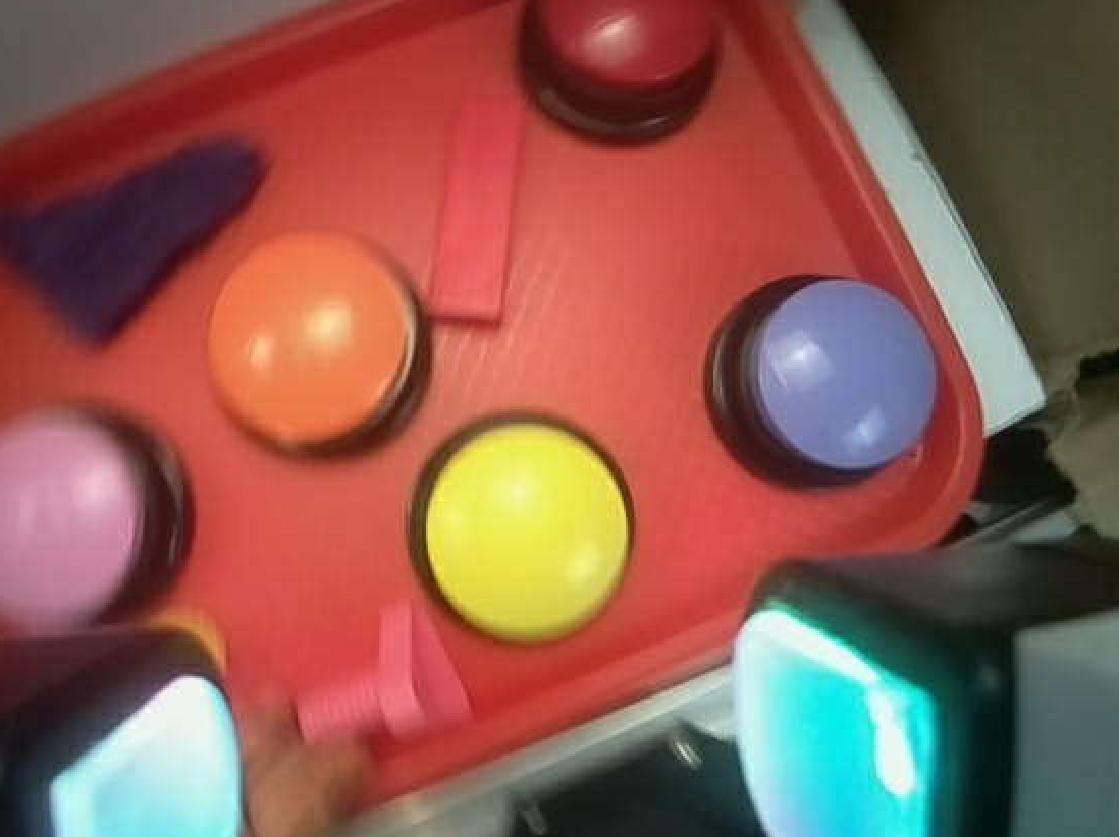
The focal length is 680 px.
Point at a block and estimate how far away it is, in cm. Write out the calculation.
Pixel: (477, 204)
Endpoints: (444, 199), (512, 209)
Size in the image = √((512 - 444)² + (209 - 199)²) = 69 px
True size ≈ 2.8 cm
Depth = focal length × true size / size in the image = 680 × 2.8 / 69 = 27.6 cm
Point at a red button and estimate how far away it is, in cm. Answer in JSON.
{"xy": [622, 23], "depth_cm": 25.4}
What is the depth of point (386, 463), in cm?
27.1
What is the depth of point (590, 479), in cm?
24.9
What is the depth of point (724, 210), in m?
0.283
